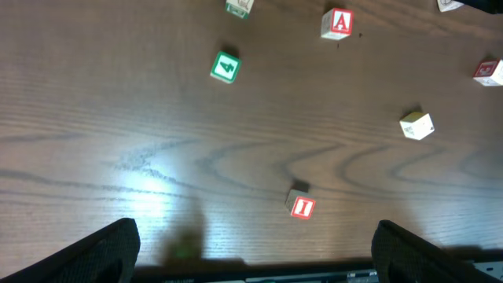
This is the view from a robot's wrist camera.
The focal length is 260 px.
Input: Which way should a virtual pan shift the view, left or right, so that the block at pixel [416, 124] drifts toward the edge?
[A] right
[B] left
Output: B
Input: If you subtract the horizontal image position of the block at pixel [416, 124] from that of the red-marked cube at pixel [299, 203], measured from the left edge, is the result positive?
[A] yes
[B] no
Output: B
